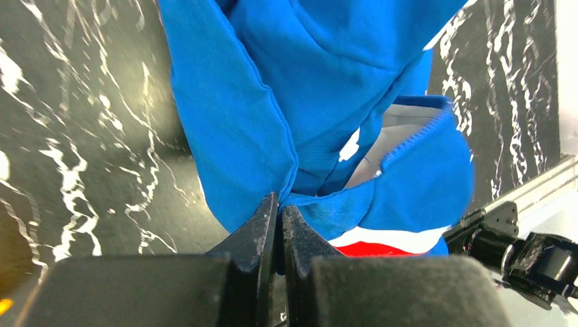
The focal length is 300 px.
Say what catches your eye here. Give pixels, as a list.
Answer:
- jacket (272, 102)

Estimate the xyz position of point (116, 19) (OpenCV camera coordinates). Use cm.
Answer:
(-14.6, -12.9, 25.5)

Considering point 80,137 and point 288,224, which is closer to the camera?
point 288,224

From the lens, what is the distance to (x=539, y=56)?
47.0 centimetres

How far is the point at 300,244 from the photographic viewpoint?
0.085 meters

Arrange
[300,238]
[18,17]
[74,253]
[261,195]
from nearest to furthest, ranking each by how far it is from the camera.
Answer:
1. [300,238]
2. [261,195]
3. [18,17]
4. [74,253]

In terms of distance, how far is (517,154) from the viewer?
0.488 m

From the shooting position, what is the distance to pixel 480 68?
42.6cm

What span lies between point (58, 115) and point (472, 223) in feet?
1.839

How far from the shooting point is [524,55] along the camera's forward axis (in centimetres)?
45.7

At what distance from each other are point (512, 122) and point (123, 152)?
559mm

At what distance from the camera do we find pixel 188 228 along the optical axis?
306 millimetres

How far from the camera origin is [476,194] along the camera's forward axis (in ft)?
1.526

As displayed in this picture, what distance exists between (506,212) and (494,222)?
31mm

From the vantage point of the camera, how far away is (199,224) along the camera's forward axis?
30.9cm

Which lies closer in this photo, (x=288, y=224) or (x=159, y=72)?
(x=288, y=224)

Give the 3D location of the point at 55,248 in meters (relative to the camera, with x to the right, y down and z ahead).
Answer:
(-0.207, 0.074, 0.264)

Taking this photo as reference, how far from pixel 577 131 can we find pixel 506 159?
0.613 ft
